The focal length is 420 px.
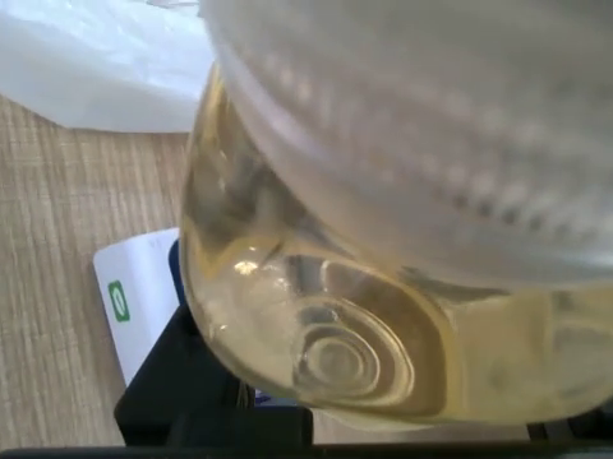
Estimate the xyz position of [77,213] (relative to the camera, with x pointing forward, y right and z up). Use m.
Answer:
(0.195, -0.103, 0.007)

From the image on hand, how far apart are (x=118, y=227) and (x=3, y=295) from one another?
5.2 cm

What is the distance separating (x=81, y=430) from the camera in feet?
0.59

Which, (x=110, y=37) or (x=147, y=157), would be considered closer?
(x=110, y=37)

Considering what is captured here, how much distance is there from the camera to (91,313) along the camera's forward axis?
0.19m

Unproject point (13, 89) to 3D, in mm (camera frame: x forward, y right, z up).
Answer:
(181, -121, 58)

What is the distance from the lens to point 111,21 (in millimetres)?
155

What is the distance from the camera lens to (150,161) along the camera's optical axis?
22.1 centimetres

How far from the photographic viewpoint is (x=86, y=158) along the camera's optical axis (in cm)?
20.2

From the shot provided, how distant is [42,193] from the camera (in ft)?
0.62

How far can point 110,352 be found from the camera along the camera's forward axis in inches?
7.71

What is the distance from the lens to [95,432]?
0.603ft

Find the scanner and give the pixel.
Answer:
(130, 306)

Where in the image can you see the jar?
(441, 267)

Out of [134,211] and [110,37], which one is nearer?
[110,37]

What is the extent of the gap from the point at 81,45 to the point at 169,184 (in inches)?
3.31

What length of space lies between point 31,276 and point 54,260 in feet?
0.03
